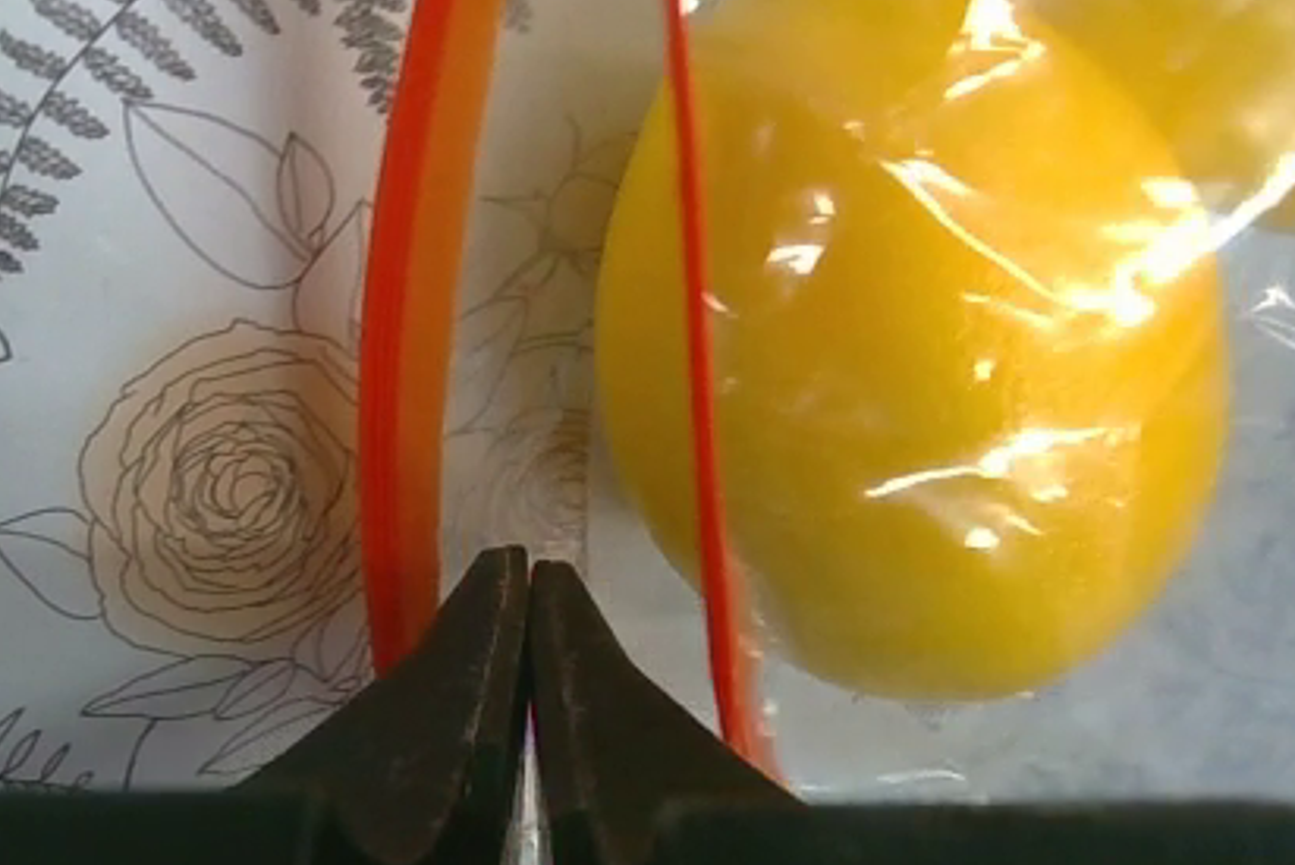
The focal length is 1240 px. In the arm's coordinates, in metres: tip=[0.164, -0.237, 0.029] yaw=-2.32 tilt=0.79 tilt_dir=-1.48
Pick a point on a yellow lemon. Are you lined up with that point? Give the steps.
Yellow lemon: at (963, 278)
Going straight down, the gripper lands at: (471, 551)
Offset right in the picture ≈ 0.028 m
Offset up in the picture ≈ 0.041 m
Picture right, in the arm's axes = (cos(yaw), sin(yaw)) = (cos(-2.32), sin(-2.32)) = (-0.681, -0.732)
Picture up, in the arm's axes = (-sin(yaw), cos(yaw)) = (0.732, -0.681)
Move = offset right × picture right + offset up × picture up = 0.028 × (-0.681, -0.732) + 0.041 × (0.732, -0.681) = (0.011, -0.048) m
New position = tip + move = (0.164, -0.237) + (0.011, -0.048) = (0.175, -0.285) m
Distance to move = √(0.011² + (-0.048)²) = 0.049 m
Lined up (within 0.02 m)? 0.049 ≥ 0.02, so no
